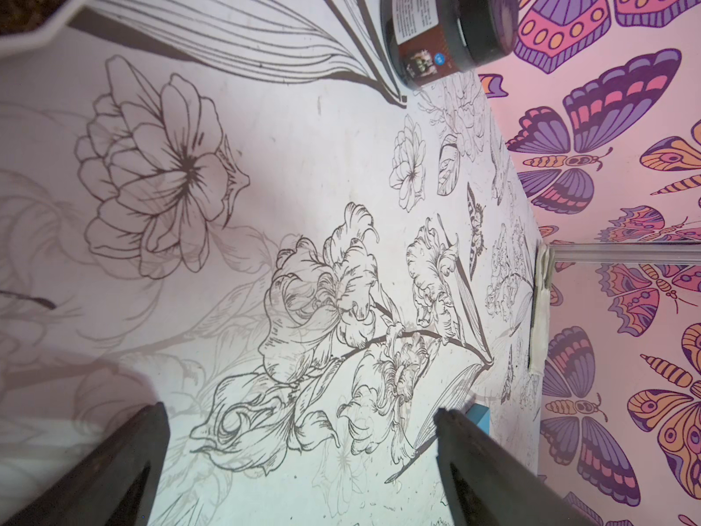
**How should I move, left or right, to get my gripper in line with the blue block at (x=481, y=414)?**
right

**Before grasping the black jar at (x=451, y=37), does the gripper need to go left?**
no

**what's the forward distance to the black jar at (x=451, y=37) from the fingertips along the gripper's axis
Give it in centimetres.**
13.9 centimetres

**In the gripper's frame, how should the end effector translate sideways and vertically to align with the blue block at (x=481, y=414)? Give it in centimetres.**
right 19.3 centimetres / down 20.4 centimetres

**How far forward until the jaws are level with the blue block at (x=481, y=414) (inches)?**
6.1 inches

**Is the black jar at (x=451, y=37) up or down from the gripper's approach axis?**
up

